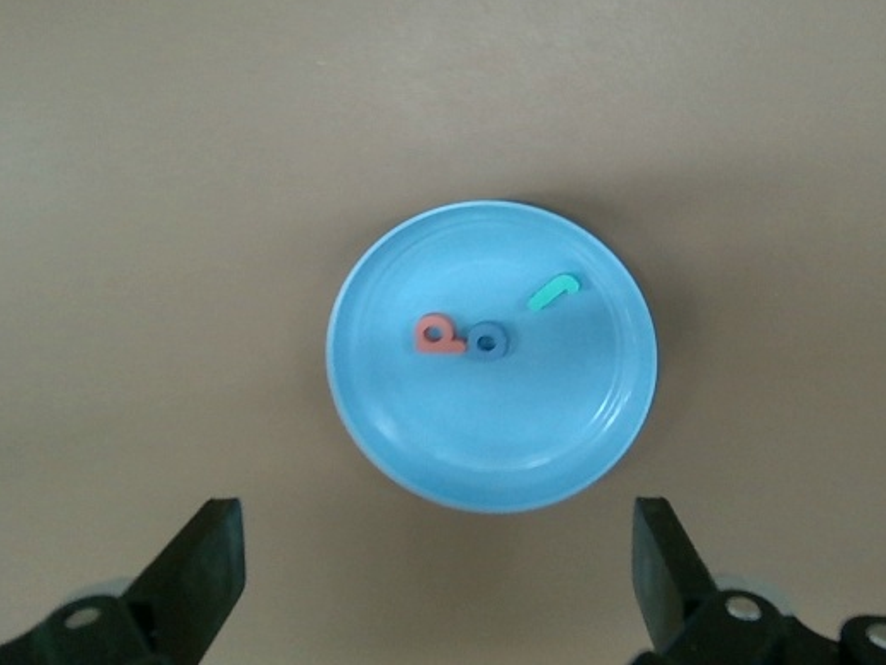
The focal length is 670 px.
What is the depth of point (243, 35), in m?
0.387
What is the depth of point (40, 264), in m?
0.426
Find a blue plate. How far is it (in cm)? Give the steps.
Location: (513, 433)
Opposite edges: (327, 357), (657, 357)
Apparent size = 657 - 327 = 330 px
Real size ≈ 19.6 cm
Depth = focal length * real size / apparent size = 670 * 19.6 / 330 = 39.8 cm
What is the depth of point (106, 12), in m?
0.390
